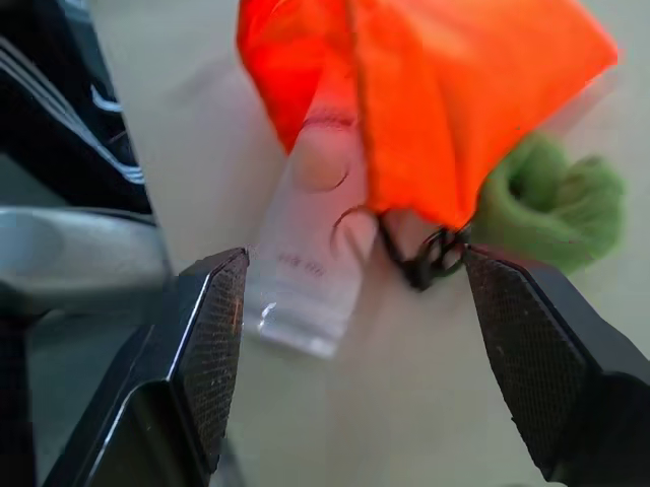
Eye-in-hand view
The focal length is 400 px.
Which is at less depth: the spot at pixel (238, 472) or the spot at pixel (558, 343)?

The spot at pixel (558, 343).

Report the point-to-point distance between the spot at pixel (582, 166) and the spot at pixel (174, 446). Report lengths in cm. Round it.

~16 cm.

Camera distance of the spot at pixel (355, 296), in cm? Round it.

~16 cm.

Please tell me the depth of the spot at pixel (174, 446) as seen from the camera. Report lengths in cm. Round it.

~6 cm.

The spot at pixel (519, 364) is how far from the camera, in cm? Round it.

~7 cm.

